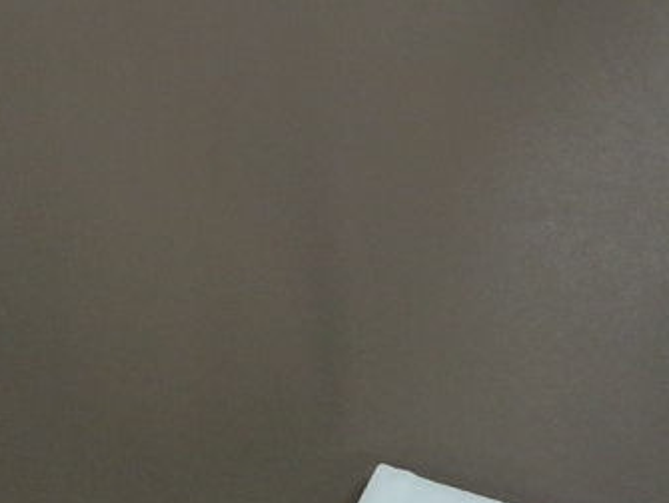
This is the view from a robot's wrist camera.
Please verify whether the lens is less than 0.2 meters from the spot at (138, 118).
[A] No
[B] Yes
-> [A]
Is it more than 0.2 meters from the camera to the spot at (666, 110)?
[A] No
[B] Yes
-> [B]
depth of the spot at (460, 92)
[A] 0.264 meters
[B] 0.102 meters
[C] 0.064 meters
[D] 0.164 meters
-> [A]
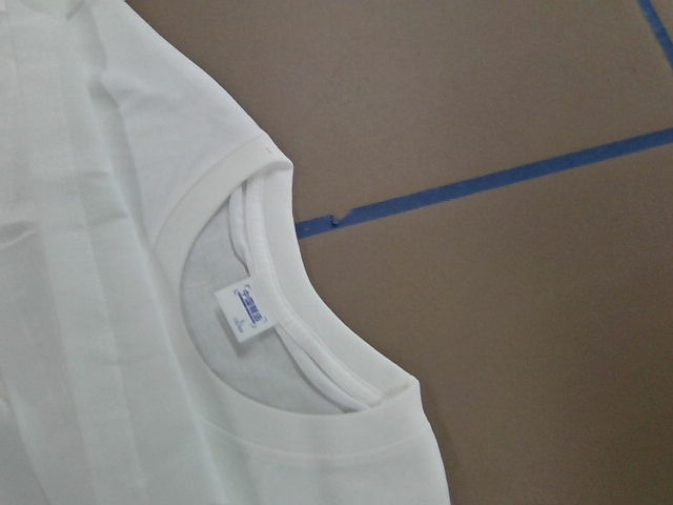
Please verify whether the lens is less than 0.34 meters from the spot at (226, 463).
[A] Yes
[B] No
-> [A]
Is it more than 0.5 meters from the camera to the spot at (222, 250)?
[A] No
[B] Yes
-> [A]
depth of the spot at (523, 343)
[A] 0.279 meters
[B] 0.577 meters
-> [A]
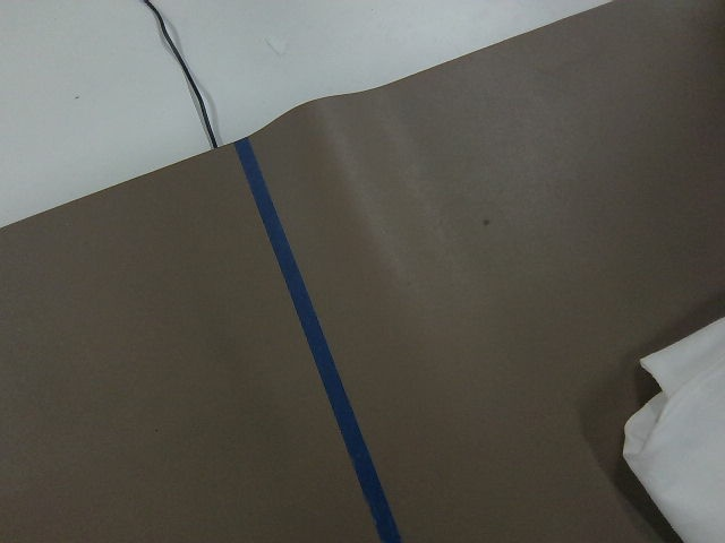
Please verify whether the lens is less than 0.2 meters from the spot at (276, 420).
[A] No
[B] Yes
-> [A]
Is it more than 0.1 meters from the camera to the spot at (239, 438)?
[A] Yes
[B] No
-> [A]
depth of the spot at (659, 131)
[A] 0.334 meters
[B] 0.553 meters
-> [A]
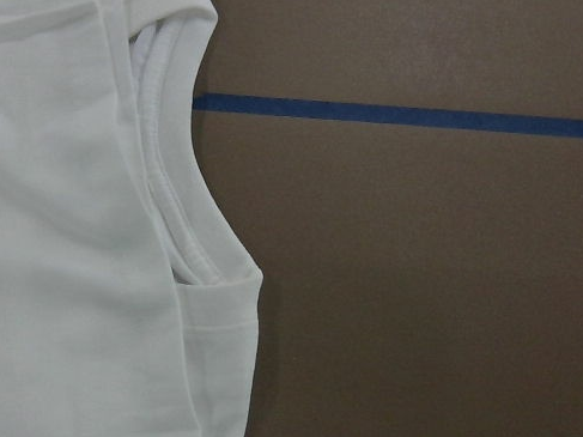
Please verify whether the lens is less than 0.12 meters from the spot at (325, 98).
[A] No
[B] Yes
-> [A]
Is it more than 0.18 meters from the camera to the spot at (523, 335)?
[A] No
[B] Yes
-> [B]
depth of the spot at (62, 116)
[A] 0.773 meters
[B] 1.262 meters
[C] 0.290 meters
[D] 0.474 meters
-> [C]
